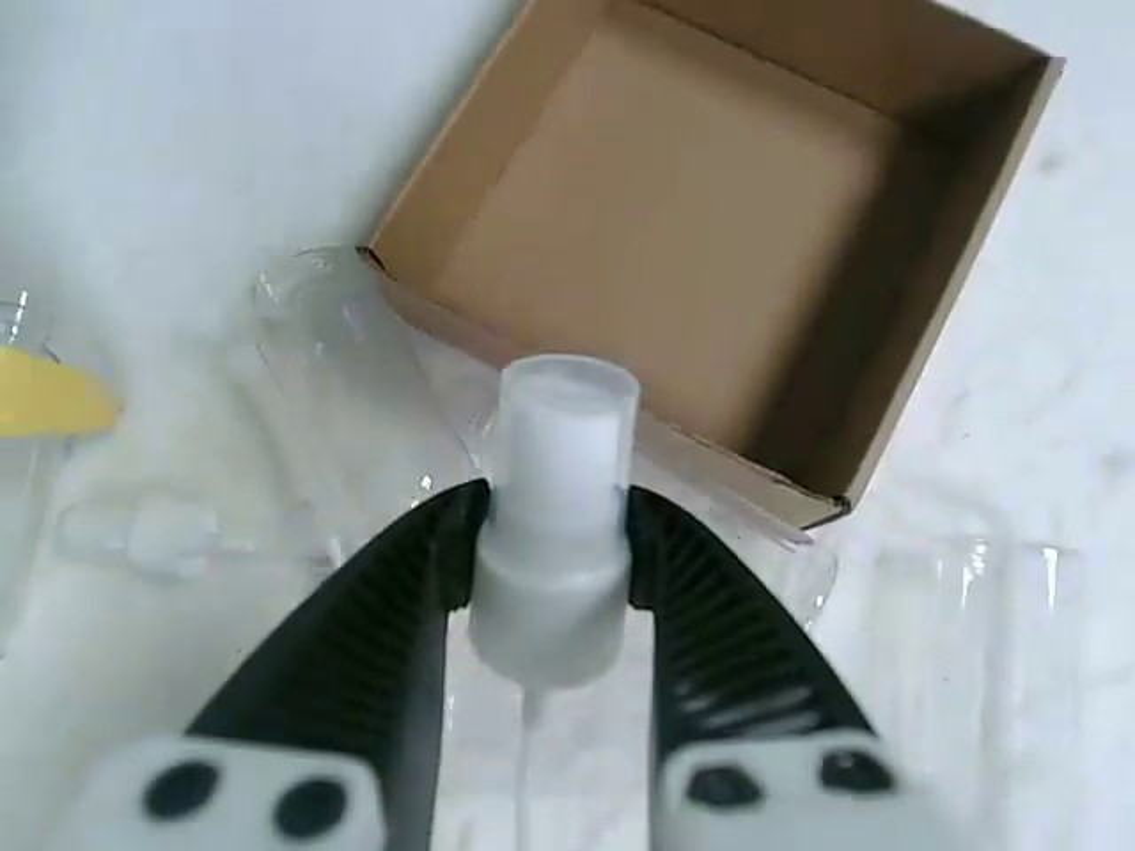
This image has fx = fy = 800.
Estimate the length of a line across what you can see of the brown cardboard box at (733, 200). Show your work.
Actual size ≈ 16.0 cm
Endpoints: (477, 77), (950, 304)
Apparent size = √((950 − 477)² + (304 − 77)²) = 525 px
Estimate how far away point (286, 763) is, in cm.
7.6
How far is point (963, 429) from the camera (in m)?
0.288
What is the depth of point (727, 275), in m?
0.298
